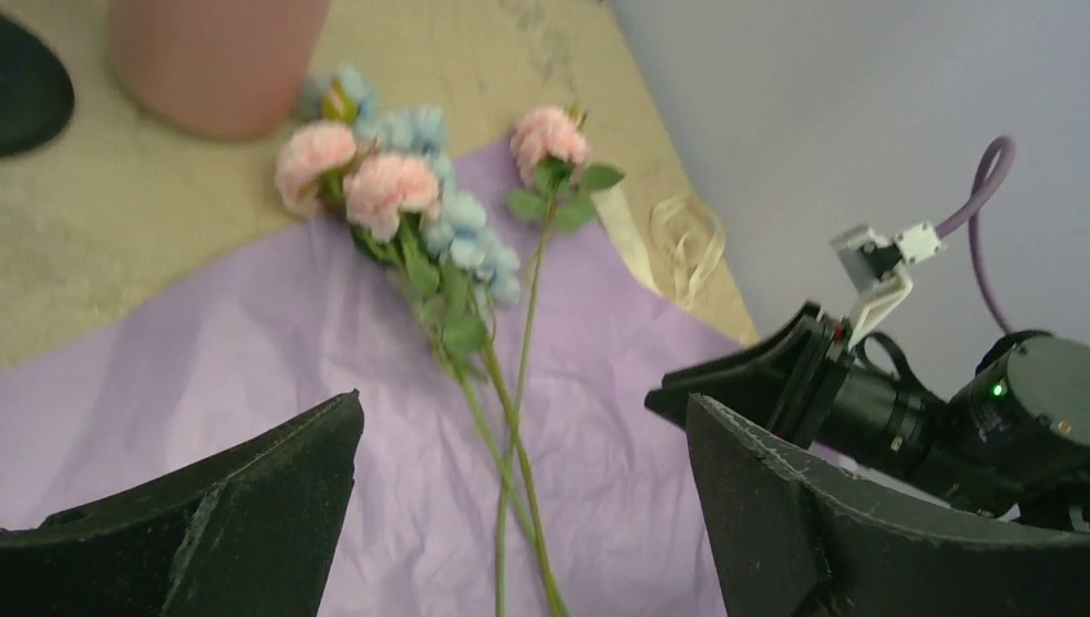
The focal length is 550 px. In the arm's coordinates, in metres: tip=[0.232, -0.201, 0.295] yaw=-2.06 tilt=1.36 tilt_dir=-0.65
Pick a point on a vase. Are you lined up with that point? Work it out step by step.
Vase: at (210, 57)
Where the gripper would land if it went straight down: (269, 510)
Offset right in the image: about -0.111 m
Offset up in the image: about 0.253 m
Image right, in the arm's axes = (cos(yaw), sin(yaw)) = (cos(-2.06), sin(-2.06)) = (-0.470, -0.883)
Image up, in the arm's axes = (-sin(yaw), cos(yaw)) = (0.883, -0.470)
Move = offset right * image right + offset up * image up = -0.111 * (-0.470, -0.883) + 0.253 * (0.883, -0.470) = (0.276, -0.021) m
Target = tip + move = (0.232, -0.201) + (0.276, -0.021) = (0.508, -0.222) m
Length of the move = sqrt(0.276^2 + (-0.021)^2) = 0.277 m
Lined up (within 0.02 m)? 0.277 >= 0.02, so no
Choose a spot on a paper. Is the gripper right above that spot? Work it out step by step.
Paper: at (282, 328)
Where the gripper would land if it went straight down: (269, 510)
Offset right in the image: about -0.020 m, ignoring height (the point only appears right of the landing spot because of the viewpoint)
Offset up in the image: about 0.121 m
Image right, in the arm's axes = (cos(yaw), sin(yaw)) = (cos(-2.06), sin(-2.06)) = (-0.470, -0.883)
Image up, in the arm's axes = (-sin(yaw), cos(yaw)) = (0.883, -0.470)
Move = offset right * image right + offset up * image up = -0.020 * (-0.470, -0.883) + 0.121 * (0.883, -0.470) = (0.116, -0.039) m
Target = tip + move = (0.232, -0.201) + (0.116, -0.039) = (0.348, -0.240) m
Length of the move = sqrt(0.116^2 + (-0.039)^2) = 0.122 m
Lined up (within 0.02 m)? 0.122 >= 0.02, so no
